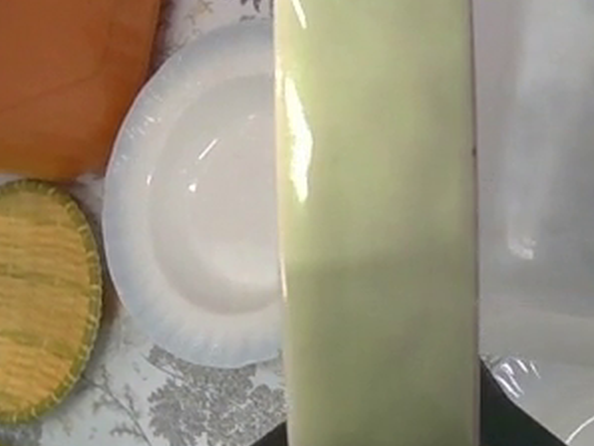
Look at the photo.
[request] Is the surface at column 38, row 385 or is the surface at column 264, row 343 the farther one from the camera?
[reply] Comparing the surface at column 38, row 385 with the surface at column 264, row 343, the object at greater depth is the surface at column 38, row 385.
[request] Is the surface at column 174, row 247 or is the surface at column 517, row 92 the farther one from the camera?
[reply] Comparing the surface at column 174, row 247 with the surface at column 517, row 92, the object at greater depth is the surface at column 174, row 247.
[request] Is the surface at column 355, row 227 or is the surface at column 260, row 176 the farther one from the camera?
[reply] Comparing the surface at column 355, row 227 with the surface at column 260, row 176, the object at greater depth is the surface at column 260, row 176.
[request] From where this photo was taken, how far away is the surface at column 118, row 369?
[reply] Seen from the camera, the surface at column 118, row 369 lies at a depth of 56.7 cm.
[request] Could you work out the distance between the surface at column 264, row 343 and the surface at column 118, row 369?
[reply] The surface at column 264, row 343 and the surface at column 118, row 369 are 16.2 cm apart.
